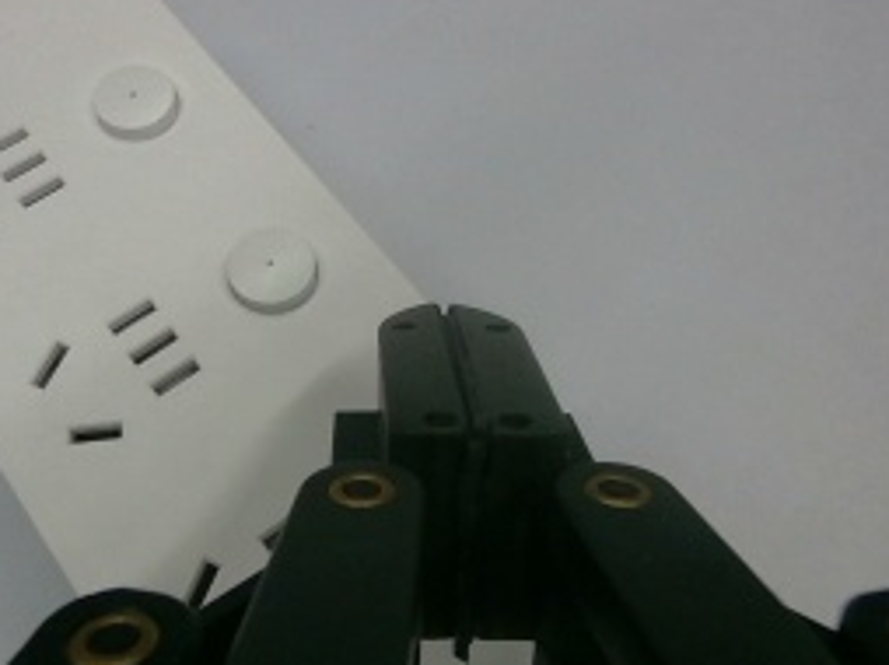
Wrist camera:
<question>how wide is the round button at x=134, y=103, more than 1 inch?</question>
<answer>No</answer>
<question>What is the distance between the camera and the round button at x=134, y=103 (inches)?</question>
<answer>5.1 inches</answer>
